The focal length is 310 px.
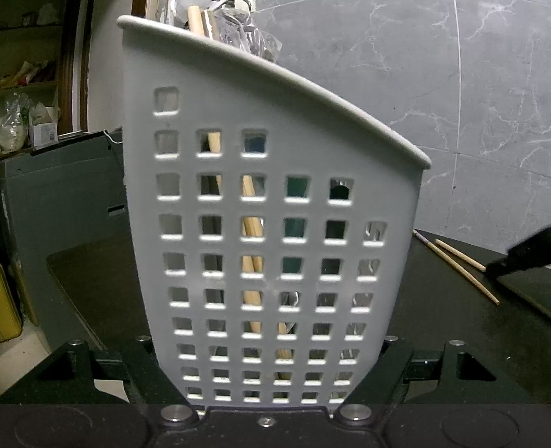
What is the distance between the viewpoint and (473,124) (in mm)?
399

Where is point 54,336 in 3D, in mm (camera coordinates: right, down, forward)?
(-840, 407, 893)

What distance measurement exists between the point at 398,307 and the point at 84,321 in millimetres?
285

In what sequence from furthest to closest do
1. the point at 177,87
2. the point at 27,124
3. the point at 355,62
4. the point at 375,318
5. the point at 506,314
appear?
the point at 27,124, the point at 355,62, the point at 506,314, the point at 375,318, the point at 177,87

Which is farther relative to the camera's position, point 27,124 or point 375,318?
point 27,124

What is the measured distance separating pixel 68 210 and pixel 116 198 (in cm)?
19.0

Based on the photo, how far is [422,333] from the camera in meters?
0.225

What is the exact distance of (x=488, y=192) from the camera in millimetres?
407

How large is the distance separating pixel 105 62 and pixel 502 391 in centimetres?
165.5

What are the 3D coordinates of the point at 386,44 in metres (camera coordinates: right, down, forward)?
(0.193, -0.320, 0.452)

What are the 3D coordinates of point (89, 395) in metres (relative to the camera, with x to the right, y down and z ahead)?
(-0.045, 0.040, 0.055)

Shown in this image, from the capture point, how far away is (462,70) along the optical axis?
0.385m

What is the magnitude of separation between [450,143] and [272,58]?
13.10 inches

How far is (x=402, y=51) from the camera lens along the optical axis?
0.437 m

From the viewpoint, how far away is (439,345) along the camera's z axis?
8.22 inches

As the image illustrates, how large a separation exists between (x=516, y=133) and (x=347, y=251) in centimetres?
48.0

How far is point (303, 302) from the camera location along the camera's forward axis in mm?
80

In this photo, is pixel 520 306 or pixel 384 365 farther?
pixel 520 306

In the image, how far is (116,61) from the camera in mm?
1109

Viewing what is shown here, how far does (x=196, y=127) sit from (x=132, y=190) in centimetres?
2.2

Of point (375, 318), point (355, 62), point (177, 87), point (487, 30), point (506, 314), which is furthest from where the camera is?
point (355, 62)

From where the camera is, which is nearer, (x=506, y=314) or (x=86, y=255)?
(x=506, y=314)

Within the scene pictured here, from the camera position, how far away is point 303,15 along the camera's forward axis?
52.8 centimetres
